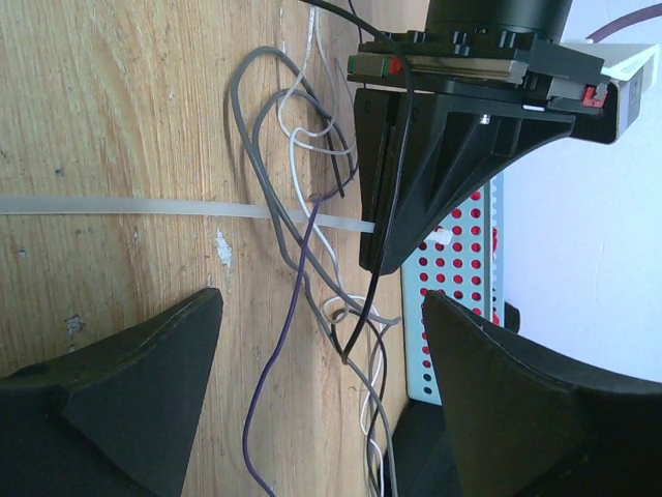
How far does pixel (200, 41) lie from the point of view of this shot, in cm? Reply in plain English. The z-distance from the camera to pixel (200, 41) is 14.8 cm.
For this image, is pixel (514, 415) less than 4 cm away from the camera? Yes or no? No
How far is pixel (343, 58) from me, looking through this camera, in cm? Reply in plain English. From the lens, pixel (343, 58) is about 26.3 cm away.
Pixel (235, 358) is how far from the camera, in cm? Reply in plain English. The z-distance from the camera to pixel (235, 358) is 17.0 cm.
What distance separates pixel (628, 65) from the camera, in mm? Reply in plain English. Pixel (628, 65) sits 201 mm from the camera.
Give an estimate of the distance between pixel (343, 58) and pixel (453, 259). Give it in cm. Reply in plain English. The 3D distance between pixel (343, 58) and pixel (453, 259) comes to 19.3 cm.
